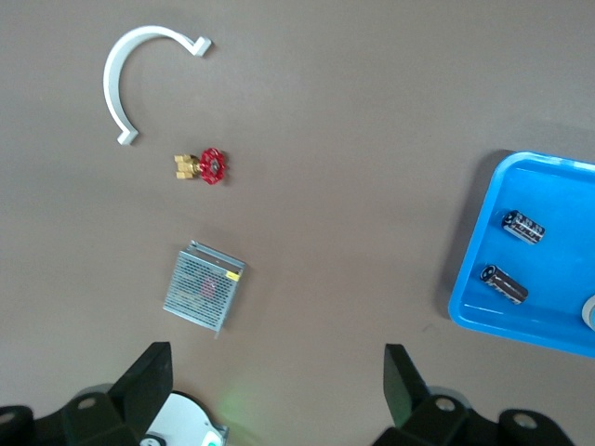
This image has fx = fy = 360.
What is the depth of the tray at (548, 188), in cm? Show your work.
Real size ≈ 26.4 cm
Edges: (519, 340), (561, 158)
Apparent size = √((561 − 519)² + (340 − 158)²) = 187 px
Depth = focal length × real size / apparent size = 360 × 26.4 / 187 = 50.8 cm
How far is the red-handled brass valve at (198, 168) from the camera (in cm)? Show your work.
Real size ≈ 7.3 cm
Edges: (177, 173), (224, 163)
Apparent size = √((224 − 177)² + (173 − 163)²) = 48 px
Depth = focal length × real size / apparent size = 360 × 7.3 / 48 = 54.8 cm
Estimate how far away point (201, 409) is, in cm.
65.9
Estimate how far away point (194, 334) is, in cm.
63.2
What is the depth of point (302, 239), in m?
0.561
